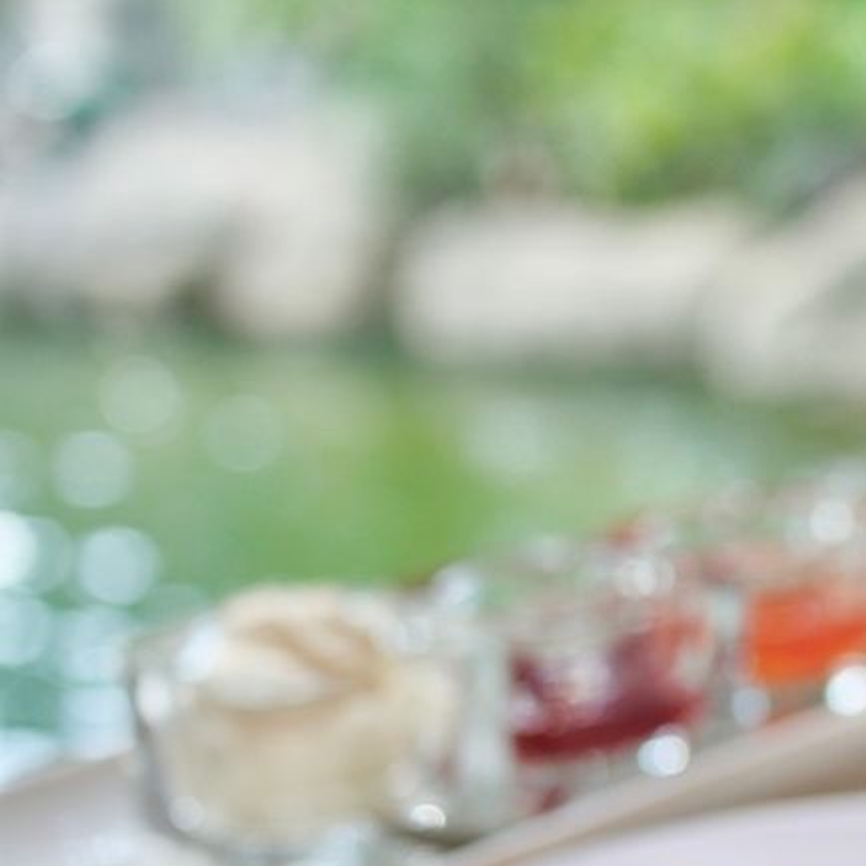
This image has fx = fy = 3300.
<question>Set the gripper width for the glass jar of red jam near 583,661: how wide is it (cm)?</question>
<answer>4.9</answer>
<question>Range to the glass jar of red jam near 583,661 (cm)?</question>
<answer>55.9</answer>
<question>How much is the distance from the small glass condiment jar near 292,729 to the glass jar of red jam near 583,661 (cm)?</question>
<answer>6.0</answer>
